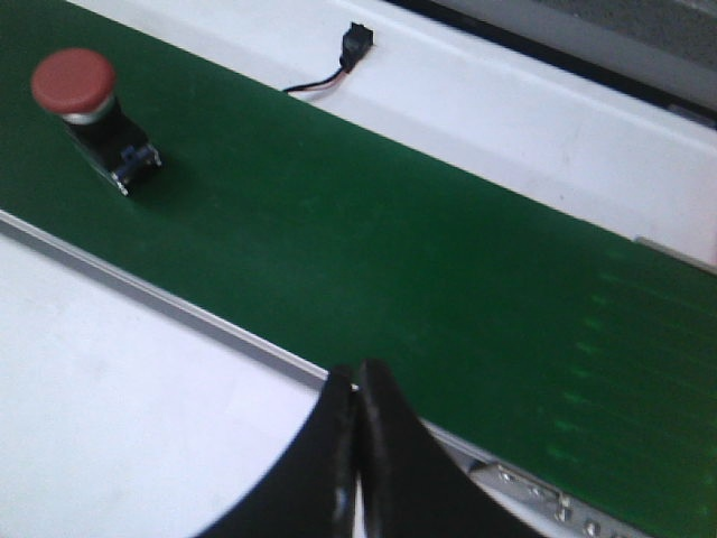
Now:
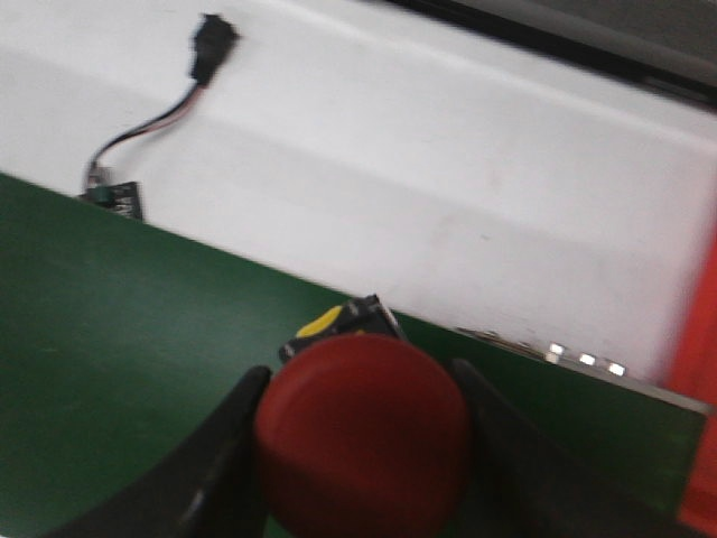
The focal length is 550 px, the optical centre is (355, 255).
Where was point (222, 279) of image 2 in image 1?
[382, 157]
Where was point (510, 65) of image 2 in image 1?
[572, 86]
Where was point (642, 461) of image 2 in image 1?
[702, 312]
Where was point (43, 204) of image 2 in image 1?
[254, 95]
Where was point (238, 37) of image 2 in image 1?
[372, 44]
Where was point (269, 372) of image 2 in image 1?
on the gripper
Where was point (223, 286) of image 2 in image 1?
[382, 161]
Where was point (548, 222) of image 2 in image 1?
[604, 189]
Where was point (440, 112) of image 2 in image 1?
[522, 108]
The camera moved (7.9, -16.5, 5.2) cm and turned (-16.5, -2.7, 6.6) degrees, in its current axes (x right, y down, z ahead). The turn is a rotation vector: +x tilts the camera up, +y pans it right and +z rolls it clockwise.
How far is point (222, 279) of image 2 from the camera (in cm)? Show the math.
Same point in image 1: (382, 157)
Lens distortion: small
With the camera's turn undone = (382, 157) rotated by (16.5, 2.7, -6.6) degrees = (390, -25)
Parallax in y = -25 - 279 = -304 px
Pixels from centre = -25 - 255 = -280 px
Depth = (focal length * move down - pixels from centre * move ahead) / parallax = (550 * (-16.5) - (-280) * 5.2) / (-304) = (-9075 - (-1456)) / (-304) = -7619 / (-304) = 25.1 cm
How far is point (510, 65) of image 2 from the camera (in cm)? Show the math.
Same point in image 1: (572, 86)
Lens distortion: small
With the camera's turn undone = (572, 86) rotated by (16.5, 2.7, -6.6) degrees = (605, -148)
Parallax in y = -148 - 65 = -213 px
Pixels from centre = -148 - 255 = -403 px
Depth = (focal length * move down - pixels from centre * move ahead) / parallax = (550 * (-16.5) - (-403) * 5.2) / (-213) = (-9075 - (-2095.6)) / (-213) = -6979.4 / (-213) = 32.8 cm
